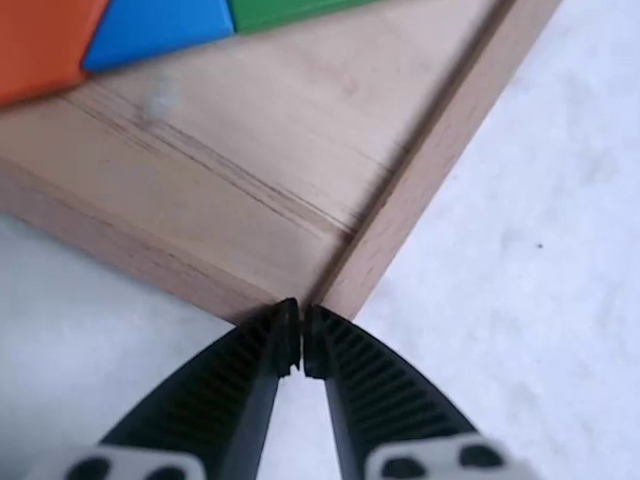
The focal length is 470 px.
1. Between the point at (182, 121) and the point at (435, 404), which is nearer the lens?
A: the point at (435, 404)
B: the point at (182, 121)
A
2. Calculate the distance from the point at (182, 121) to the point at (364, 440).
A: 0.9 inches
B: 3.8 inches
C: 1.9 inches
B
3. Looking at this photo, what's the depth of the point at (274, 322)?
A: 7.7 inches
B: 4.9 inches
B
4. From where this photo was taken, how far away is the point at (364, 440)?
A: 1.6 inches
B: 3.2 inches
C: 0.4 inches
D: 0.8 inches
B
